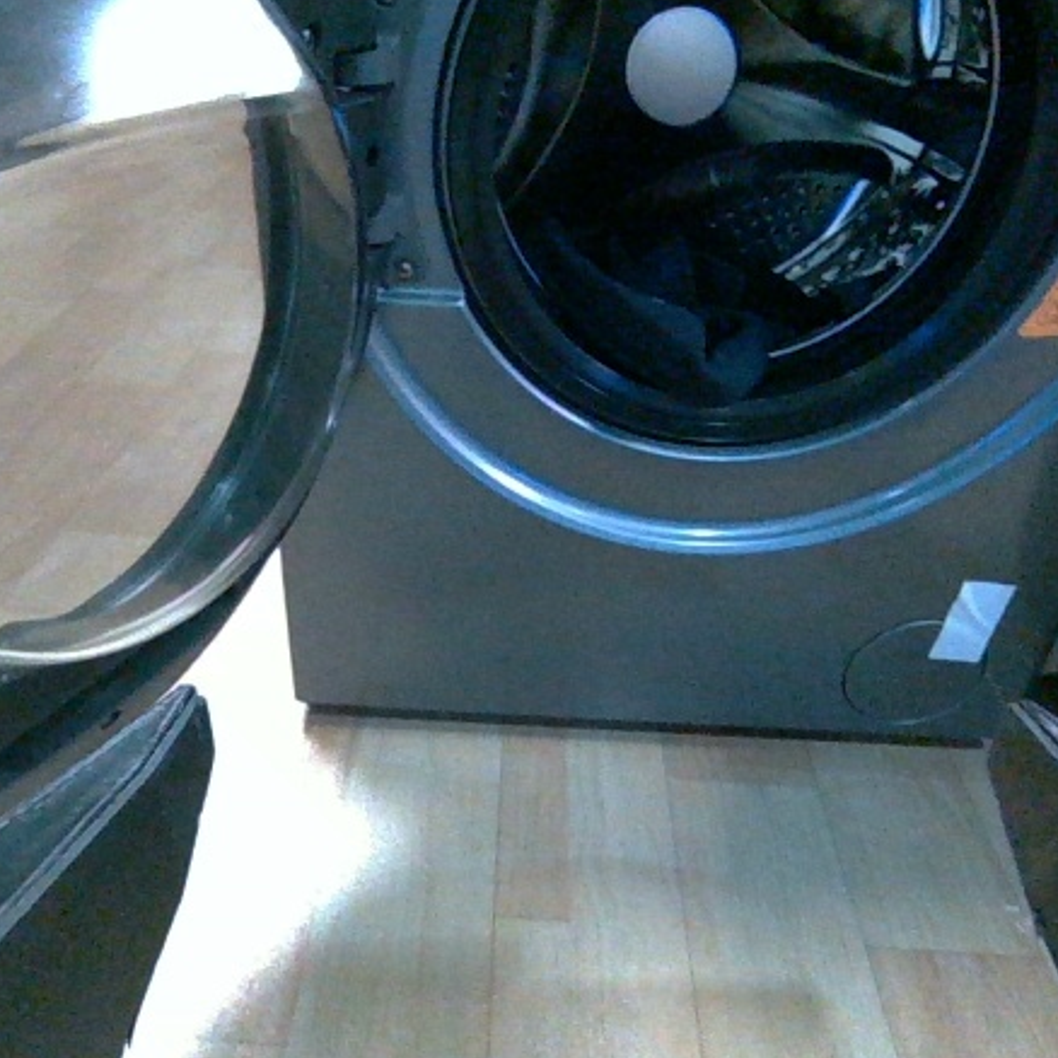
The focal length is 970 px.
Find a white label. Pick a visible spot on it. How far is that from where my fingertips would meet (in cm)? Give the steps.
Where the fingertips would meet: pixel (599, 725), depth ~ 10.2 cm
White label: pixel (972, 621), depth ~ 73.1 cm
Forward = object depth - fingertip depth = 73.1 - 10.2 = 62.9 cm
Right of the fingertips ~ 34.8 cm
Down from the fingertips ~ 3.6 cm
Distance = sqrt(forward**2 + right**2 + down**2) = sqrt(62.9**2 + 34.8**2 + 3.6**2) = 72.0 cm
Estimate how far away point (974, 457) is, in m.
0.671
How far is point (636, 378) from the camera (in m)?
0.701
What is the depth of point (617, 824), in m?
0.796
